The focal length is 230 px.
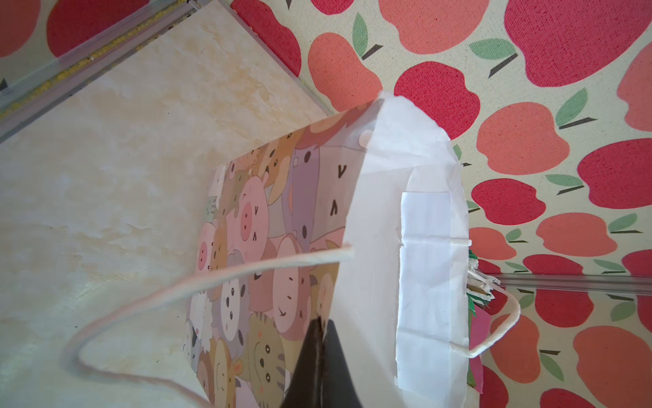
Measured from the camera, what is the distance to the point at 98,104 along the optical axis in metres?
0.312

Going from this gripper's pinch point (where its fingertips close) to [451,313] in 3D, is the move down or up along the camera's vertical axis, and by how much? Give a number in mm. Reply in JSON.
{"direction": "down", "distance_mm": 36}

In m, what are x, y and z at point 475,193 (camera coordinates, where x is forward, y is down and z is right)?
(0.615, -0.014, 0.419)

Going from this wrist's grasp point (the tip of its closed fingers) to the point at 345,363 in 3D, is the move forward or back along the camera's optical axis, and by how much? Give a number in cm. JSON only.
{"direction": "back", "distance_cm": 2.5}

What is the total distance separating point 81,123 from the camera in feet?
0.977

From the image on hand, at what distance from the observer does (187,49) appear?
396 millimetres

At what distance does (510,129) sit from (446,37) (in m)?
0.226

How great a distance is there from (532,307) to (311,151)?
1000 mm

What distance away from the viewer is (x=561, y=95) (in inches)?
15.44

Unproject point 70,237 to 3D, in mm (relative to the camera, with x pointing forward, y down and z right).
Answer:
(271, 42, -299)

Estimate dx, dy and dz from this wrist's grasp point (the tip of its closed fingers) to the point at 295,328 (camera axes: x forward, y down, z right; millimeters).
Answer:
(12, 5, -11)

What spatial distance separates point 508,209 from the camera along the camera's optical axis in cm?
61.6

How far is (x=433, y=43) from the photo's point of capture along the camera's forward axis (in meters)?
0.401

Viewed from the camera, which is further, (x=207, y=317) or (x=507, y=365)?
(x=507, y=365)

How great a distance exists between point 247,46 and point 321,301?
1.705ft

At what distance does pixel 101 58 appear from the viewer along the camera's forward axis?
13.28 inches

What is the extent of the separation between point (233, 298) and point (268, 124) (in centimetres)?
35.4

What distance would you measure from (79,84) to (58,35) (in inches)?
2.86

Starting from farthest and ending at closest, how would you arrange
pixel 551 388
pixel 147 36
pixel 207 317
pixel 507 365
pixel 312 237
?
pixel 507 365 > pixel 551 388 > pixel 147 36 > pixel 207 317 > pixel 312 237

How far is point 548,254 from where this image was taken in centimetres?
68.0

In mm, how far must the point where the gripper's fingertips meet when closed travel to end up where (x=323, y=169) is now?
66

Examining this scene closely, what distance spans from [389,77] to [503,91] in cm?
20.8

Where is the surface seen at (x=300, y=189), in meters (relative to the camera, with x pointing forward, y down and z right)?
(0.125, -0.005, -0.011)

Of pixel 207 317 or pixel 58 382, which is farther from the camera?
pixel 58 382

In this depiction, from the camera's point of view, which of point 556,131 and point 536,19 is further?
point 556,131

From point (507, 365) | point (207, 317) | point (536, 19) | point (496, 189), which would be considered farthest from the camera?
point (507, 365)

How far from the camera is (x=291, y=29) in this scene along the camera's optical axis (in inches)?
18.58
